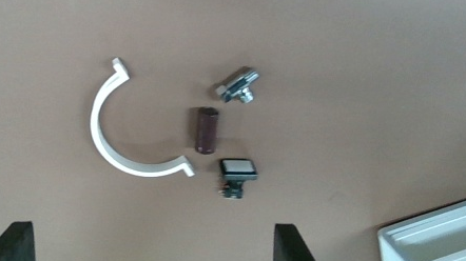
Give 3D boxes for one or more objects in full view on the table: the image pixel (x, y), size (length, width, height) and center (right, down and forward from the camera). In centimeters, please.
1. silver metal connector: [237, 86]; [5.8, 4.0, 1.8]; [0.9, -5.8, 56.4] cm
2. dark brown cylinder: [207, 117]; [6.1, 2.7, 2.6]; [-3.9, -0.2, 57.4] cm

